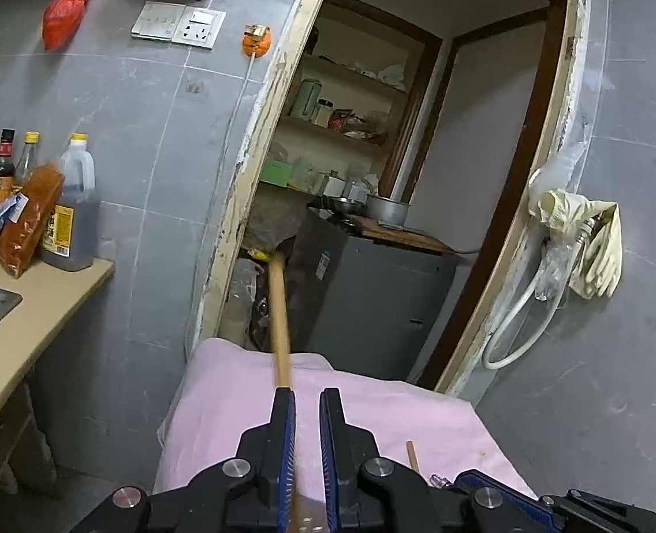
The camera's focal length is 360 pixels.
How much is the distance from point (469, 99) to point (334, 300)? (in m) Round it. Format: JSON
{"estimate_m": 1.2}
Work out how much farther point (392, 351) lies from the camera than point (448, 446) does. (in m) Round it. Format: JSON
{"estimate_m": 0.9}
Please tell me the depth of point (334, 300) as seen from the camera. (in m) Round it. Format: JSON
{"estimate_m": 1.2}
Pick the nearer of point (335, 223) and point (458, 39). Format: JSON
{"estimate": "point (335, 223)"}
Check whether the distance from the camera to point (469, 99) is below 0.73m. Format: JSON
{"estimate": false}
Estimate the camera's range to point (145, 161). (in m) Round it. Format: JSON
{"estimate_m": 0.6}
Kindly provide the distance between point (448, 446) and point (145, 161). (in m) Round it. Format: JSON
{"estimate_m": 0.7}
